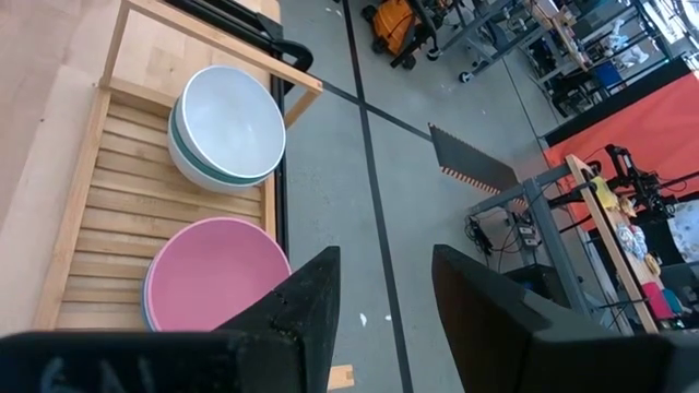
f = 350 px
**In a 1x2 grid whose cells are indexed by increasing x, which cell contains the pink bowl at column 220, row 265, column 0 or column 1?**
column 0

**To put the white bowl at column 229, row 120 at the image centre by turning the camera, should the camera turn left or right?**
left

